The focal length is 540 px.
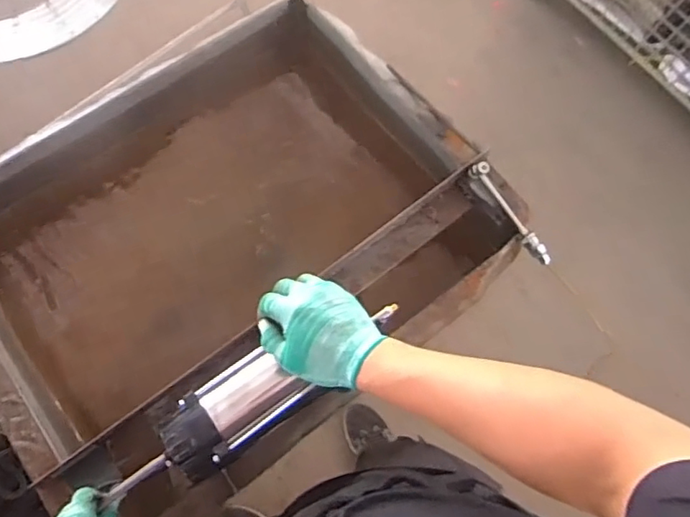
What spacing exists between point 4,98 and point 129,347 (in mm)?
1054

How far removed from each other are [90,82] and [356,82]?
977mm

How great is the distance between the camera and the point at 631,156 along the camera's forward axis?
5.839 feet

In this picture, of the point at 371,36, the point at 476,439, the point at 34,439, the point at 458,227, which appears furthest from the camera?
the point at 371,36

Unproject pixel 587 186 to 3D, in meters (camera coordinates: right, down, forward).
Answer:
(0.750, -0.227, 1.789)

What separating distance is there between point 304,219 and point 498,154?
111.2 centimetres

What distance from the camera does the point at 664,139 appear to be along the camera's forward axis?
1772 mm

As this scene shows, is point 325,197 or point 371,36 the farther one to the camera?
point 371,36

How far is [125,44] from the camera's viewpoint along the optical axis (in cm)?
160.7

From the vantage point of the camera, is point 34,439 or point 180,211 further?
point 180,211

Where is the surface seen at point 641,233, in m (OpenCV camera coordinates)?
(0.884, -0.078, 1.739)

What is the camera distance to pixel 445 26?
6.097 feet

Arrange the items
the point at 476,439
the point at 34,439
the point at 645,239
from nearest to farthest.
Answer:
the point at 476,439, the point at 34,439, the point at 645,239

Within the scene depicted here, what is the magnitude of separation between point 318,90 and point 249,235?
30.1cm

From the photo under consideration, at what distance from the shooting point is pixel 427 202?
0.806 m

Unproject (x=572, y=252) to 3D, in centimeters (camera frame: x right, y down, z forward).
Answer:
(68.8, -2.0, 174.7)

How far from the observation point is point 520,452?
451mm

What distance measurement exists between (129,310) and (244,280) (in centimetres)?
19.8

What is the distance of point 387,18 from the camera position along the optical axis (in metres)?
1.878

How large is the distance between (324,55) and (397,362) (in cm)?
65.3

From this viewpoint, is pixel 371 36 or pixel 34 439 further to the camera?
pixel 371 36

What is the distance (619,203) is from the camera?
1.767m

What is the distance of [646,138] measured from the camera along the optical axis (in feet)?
5.834
